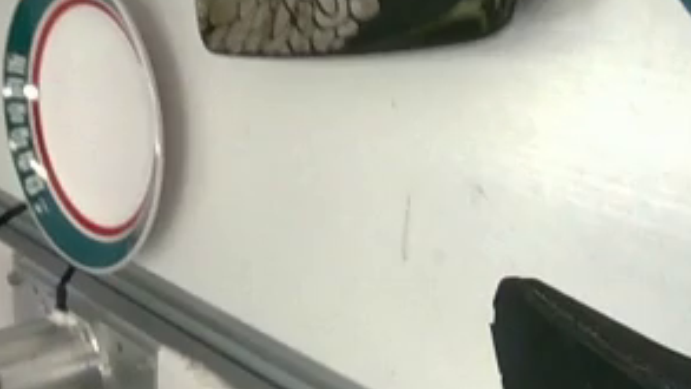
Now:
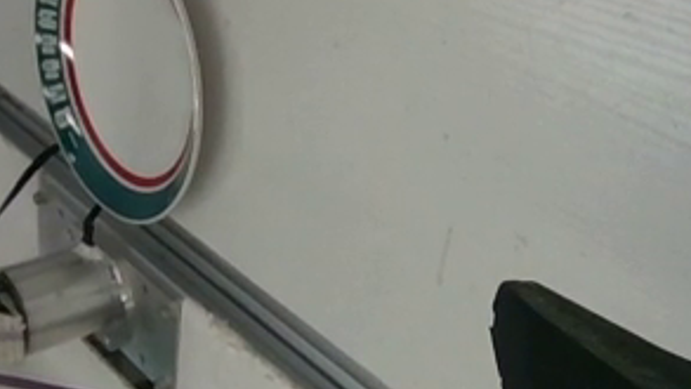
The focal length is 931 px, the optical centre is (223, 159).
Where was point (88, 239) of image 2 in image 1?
[61, 305]
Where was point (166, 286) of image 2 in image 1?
[140, 339]
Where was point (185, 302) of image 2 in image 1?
[160, 352]
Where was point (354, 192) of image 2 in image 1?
[314, 185]
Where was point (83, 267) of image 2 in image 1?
[58, 335]
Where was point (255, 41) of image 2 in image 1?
[210, 59]
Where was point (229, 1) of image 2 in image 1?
[183, 27]
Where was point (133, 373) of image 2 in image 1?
out of view
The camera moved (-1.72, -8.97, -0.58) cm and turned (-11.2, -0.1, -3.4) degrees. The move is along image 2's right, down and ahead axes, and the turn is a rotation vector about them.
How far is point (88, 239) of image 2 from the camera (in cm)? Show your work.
In image 1: (61, 305)
Lens distortion: small
Corrected for the turn = (61, 305) rotated by (11.2, 0.1, 3.4) degrees = (61, 112)
Disparity in y = 112 - 239 = -127 px
Pixels from centre = 112 - 159 = -47 px
Depth = (focal length * move down - pixels from centre * move ahead) / disparity = (931 * (-8.97) - (-47) * (-0.58)) / (-127) = (-8351.07 - 27.26) / (-127) = -8378.33 / (-127) = 66.0 cm
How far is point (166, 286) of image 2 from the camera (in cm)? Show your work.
In image 1: (140, 339)
Lens distortion: small
Corrected for the turn = (140, 339) rotated by (11.2, 0.1, 3.4) degrees = (138, 150)
Disparity in y = 150 - 286 = -136 px
Pixels from centre = 150 - 159 = -9 px
Depth = (focal length * move down - pixels from centre * move ahead) / disparity = (931 * (-8.97) - (-9) * (-0.58)) / (-136) = (-8351.07 - 5.22) / (-136) = -8356.29 / (-136) = 61.4 cm
